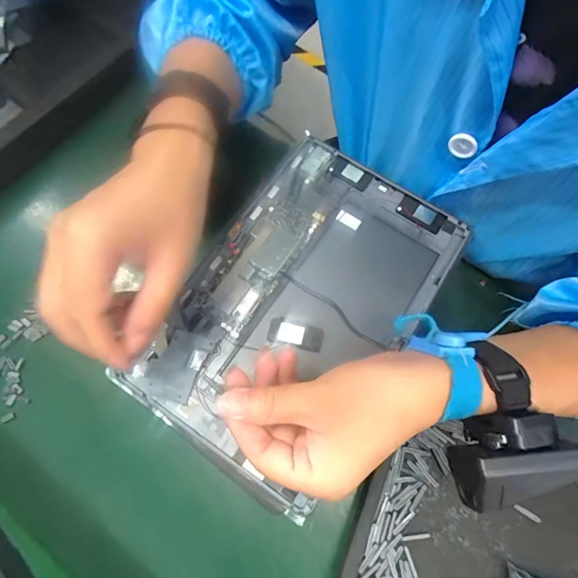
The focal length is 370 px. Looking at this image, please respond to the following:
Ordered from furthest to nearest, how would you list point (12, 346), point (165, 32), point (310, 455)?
point (12, 346)
point (165, 32)
point (310, 455)

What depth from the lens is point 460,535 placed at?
0.859 feet

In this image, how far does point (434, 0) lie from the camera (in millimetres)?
211

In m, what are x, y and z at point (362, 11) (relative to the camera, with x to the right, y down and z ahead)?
(0.050, -0.189, 0.252)

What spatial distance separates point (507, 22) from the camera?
0.183m

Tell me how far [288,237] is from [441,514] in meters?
0.239

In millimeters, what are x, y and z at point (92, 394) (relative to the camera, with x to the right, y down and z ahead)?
(-161, 87, 310)

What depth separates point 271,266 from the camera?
298 mm

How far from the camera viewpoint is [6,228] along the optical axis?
1.292 ft

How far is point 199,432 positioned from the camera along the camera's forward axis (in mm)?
261

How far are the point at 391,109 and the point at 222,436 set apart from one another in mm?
271

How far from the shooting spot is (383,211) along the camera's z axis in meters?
0.315

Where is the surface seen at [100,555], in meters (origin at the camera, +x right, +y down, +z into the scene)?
(-0.138, 0.196, 0.277)

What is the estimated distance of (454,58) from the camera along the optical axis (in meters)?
0.221

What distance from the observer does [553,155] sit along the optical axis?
205mm

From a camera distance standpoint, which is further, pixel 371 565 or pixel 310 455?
pixel 371 565

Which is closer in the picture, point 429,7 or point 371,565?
point 429,7

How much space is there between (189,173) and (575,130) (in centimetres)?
21.4

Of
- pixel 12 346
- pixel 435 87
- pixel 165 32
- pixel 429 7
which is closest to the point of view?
pixel 429 7

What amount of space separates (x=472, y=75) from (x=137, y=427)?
0.349 meters

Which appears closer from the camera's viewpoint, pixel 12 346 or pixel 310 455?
pixel 310 455

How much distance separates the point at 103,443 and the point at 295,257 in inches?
8.43
